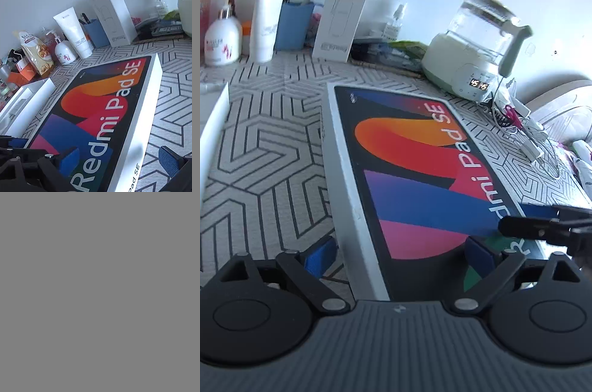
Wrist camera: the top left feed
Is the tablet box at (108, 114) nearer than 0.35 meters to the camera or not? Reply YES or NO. YES
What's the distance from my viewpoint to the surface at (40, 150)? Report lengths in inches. Around 6.8 inches.
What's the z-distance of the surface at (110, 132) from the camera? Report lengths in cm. 16.7 centimeters, roughly.
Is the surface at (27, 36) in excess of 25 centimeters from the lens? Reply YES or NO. YES
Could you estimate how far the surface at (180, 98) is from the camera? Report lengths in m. I'd estimate 0.207 meters.
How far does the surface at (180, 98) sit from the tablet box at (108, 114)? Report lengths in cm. approx 10.8 centimeters
